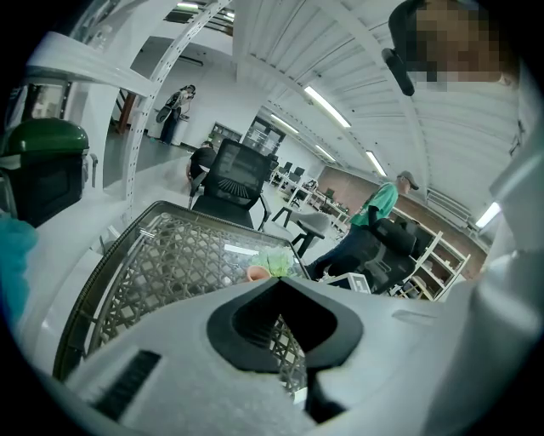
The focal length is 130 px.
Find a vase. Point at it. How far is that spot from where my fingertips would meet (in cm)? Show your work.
Where the fingertips would meet: pixel (284, 274), depth ≈ 11.0 cm
Vase: pixel (256, 273), depth ≈ 21.4 cm
Forward = object depth - fingertip depth = 21.4 - 11.0 = 10.4 cm
Right of the fingertips ≈ -4.3 cm
Down from the fingertips ≈ 5.0 cm
Distance = sqrt(forward^2 + right^2 + down^2) = sqrt(10.4^2 + (-4.3)^2 + 5.0^2) = 12.3 cm
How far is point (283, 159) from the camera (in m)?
4.807
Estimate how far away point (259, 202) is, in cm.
300.7
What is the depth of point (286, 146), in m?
4.642
